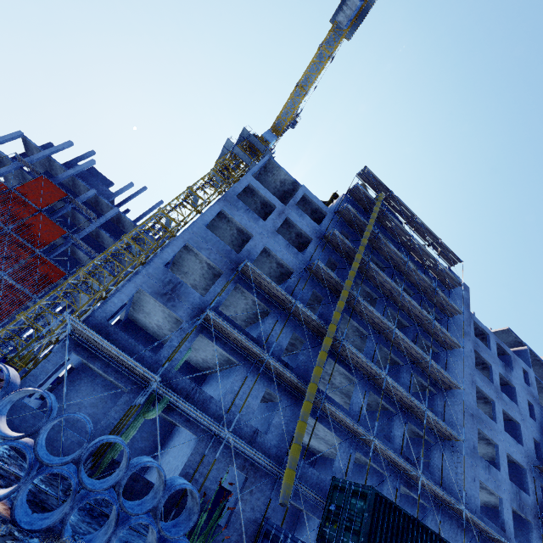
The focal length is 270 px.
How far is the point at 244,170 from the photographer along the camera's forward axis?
41.2 metres

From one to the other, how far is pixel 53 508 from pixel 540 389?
1904 inches

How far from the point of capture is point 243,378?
49.2 feet

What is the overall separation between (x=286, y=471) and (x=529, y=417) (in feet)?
106

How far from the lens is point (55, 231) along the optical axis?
3328 cm

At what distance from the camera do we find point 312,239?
22.7 metres

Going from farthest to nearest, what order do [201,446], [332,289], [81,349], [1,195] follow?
[1,195] → [332,289] → [201,446] → [81,349]

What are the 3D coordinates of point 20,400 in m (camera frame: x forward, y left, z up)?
(10.40, 9.60, -4.92)

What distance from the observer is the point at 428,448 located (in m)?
20.7

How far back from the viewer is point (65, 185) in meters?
42.1

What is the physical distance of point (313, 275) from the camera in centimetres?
2062

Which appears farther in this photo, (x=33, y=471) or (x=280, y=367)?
(x=280, y=367)

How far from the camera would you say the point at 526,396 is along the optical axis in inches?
1169

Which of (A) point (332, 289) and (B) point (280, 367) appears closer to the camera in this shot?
(B) point (280, 367)

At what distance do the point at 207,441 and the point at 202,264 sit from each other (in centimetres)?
1039

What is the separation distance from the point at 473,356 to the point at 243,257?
26018 mm

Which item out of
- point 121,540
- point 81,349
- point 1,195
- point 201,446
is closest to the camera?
point 121,540

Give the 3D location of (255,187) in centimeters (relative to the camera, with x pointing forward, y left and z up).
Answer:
(2172, 126, 669)

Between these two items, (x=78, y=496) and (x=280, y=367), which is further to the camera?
(x=280, y=367)

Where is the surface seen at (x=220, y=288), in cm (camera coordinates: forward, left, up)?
(1652, 312, -106)

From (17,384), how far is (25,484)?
8.70ft

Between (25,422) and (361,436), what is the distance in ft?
53.9

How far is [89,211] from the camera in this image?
36.2 m
